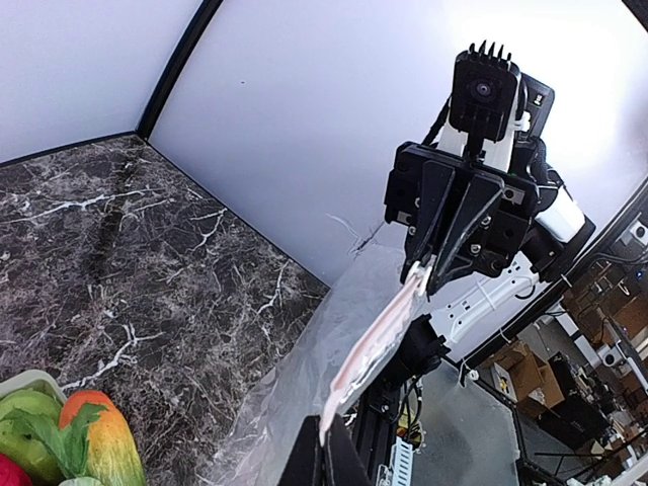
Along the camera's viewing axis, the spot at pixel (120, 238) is 48 centimeters out.
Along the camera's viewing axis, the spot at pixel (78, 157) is 53 centimeters out.
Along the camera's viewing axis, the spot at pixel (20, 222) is 37 centimeters out.
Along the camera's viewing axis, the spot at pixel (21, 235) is 36 centimeters out.
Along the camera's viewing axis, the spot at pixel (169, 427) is 33 centimeters out.
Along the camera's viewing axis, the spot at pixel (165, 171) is 68 centimeters out.
